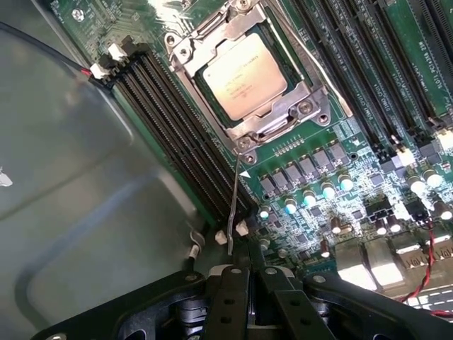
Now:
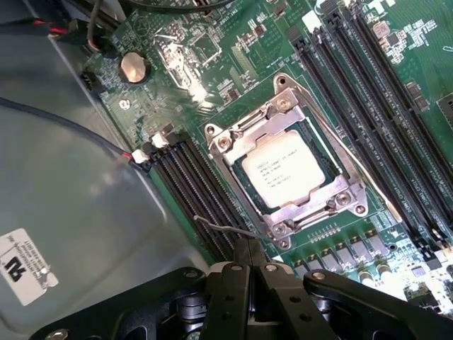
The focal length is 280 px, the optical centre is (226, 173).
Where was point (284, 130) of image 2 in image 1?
[245, 34]
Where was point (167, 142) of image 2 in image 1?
[124, 54]
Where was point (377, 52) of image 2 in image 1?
out of view
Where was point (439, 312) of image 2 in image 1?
[393, 214]
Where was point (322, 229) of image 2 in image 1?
[286, 141]
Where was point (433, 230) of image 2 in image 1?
[392, 136]
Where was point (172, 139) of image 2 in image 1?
[129, 50]
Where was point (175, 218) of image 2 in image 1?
[142, 138]
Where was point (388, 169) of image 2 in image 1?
[352, 74]
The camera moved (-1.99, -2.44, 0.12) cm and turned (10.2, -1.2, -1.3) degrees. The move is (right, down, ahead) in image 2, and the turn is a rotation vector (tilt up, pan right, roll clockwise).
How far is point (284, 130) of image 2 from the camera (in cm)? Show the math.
Same point in image 1: (245, 34)
Lens distortion: small
Corrected for the turn = (245, 34) rotated by (-10.2, 1.2, 1.3) degrees = (252, 92)
Shift in y = 92 − 130 = -38 px
Pixels from centre = 92 − 173 = -81 px
Depth = (focal length × move down − pixels from centre × move ahead) / shift = (280 × (-2.44) − (-81) × 0.12) / (-38) = (-683.2 − (-9.72)) / (-38) = -673.48 / (-38) = 17.7 cm
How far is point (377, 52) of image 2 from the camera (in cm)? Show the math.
Same point in image 1: out of view, so can't triangulate
Depth by eye ≈ 15.1 cm
